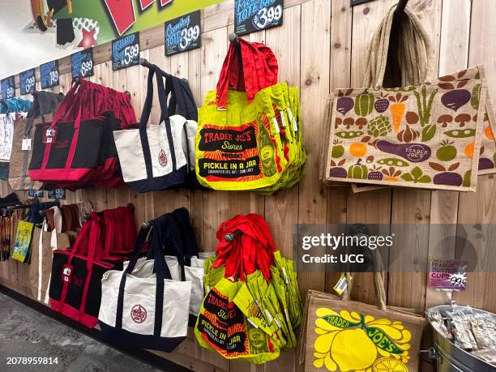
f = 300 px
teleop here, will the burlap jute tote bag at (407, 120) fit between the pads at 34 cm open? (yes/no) no
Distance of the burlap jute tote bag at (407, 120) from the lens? approx. 0.953 m
